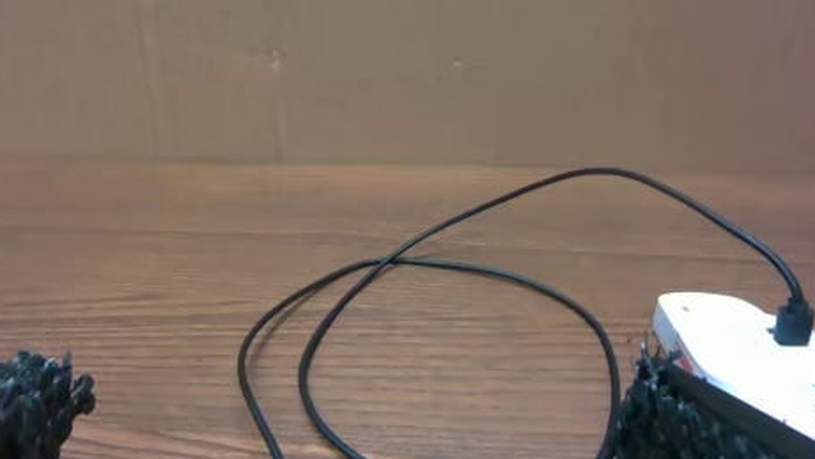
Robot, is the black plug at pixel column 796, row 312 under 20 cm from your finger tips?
no
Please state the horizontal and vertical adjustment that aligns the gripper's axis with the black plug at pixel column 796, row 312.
right by 21.3 cm, down by 10.3 cm
